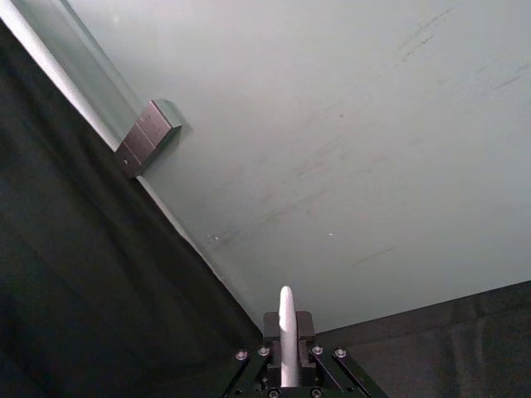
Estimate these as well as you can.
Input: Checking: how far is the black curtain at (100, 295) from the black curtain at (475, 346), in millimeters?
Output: Somewhere around 890mm.
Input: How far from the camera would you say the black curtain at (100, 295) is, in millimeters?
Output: I'd estimate 896mm.
